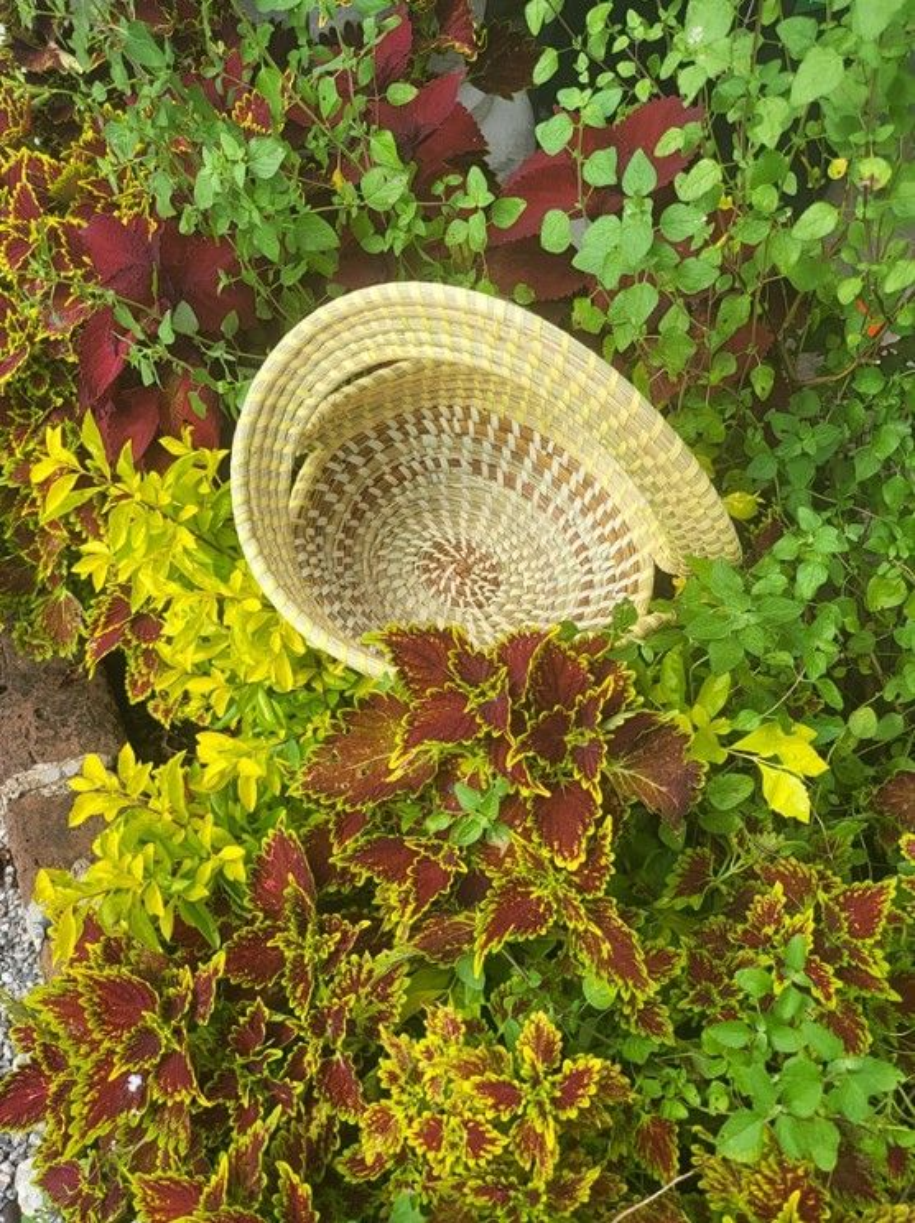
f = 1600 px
Depth of the woven basket at <455, 476> from the viewer (cm)? Leave out the unit.

120.5

Distance, the red coleus leaf at <364, 756> to the coleus plant at <517, 767> (cm)? Leave out the unit.

10.2

What distance separates the red coleus leaf at <364, 756> from the camera (cm)? Leave out the unit.

93.8

Who is nearer to the camera, the burgundy leaf at <654, 766> or the point at <290, 715>?

burgundy leaf at <654, 766>

Report the depth value at the yellow leaf at <785, 748>. I need it in cm. Leave out the unit.

91.3

Please give distance of the woven basket at <455, 476> from the yellow leaf at <785, 748>. I need it in cm. Leave out the unit.

39.2

Taking depth into account, what's the distance between the burgundy leaf at <654, 766> and the point at <445, 443> (cm)? Leave out the unit.

37.8

Is the separation between the point at <512, 491> and the camera under 78 centimeters?

no

